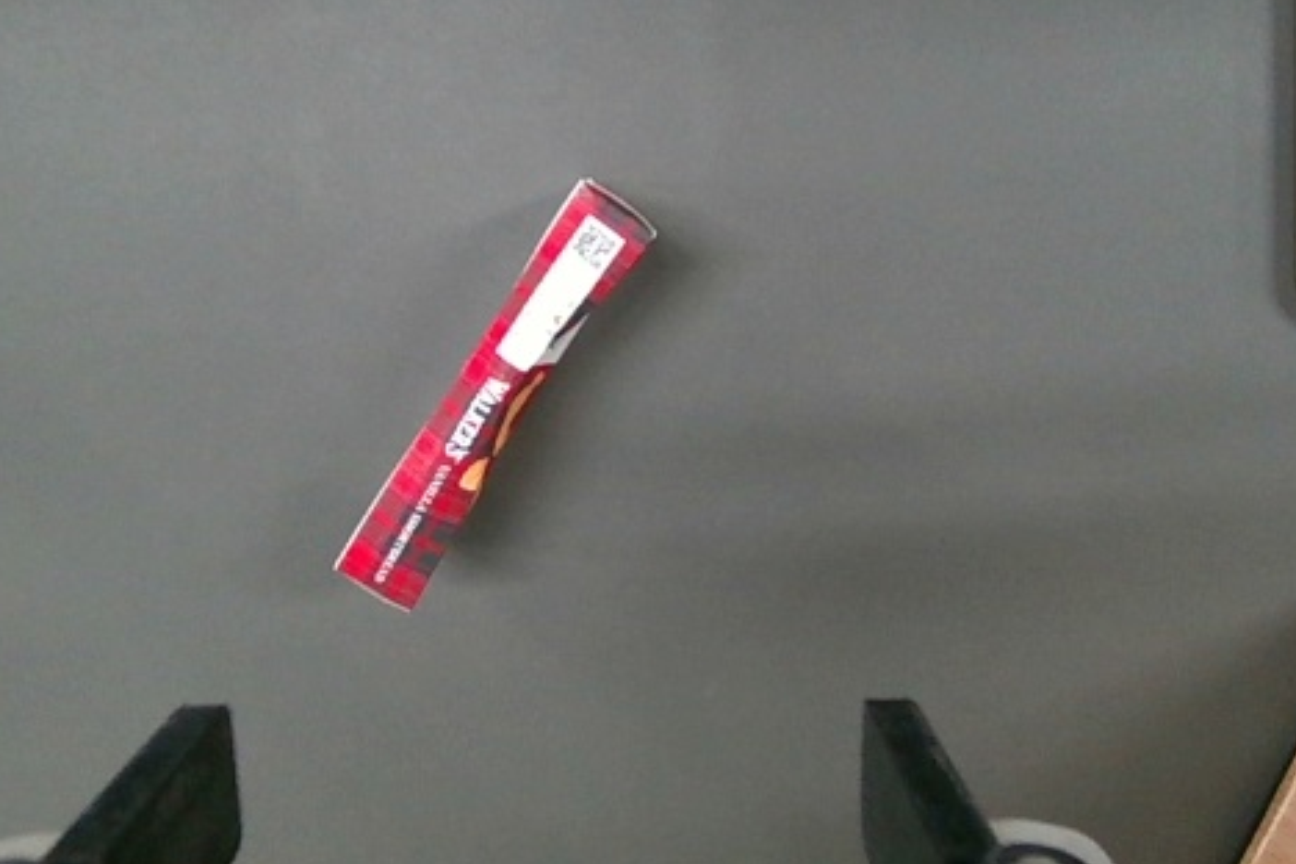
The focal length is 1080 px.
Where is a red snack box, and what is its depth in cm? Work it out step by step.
Pixel: (497, 397)
Opposite edges: (368, 589), (622, 200)
Apparent size = √((622 - 368)² + (589 - 200)²) = 465 px
True size ≈ 21.7 cm
Distance = focal length × true size / apparent size = 1080 × 21.7 / 465 = 50.4 cm
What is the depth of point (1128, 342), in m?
0.563
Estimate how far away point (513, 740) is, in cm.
59.7
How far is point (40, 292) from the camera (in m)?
0.554
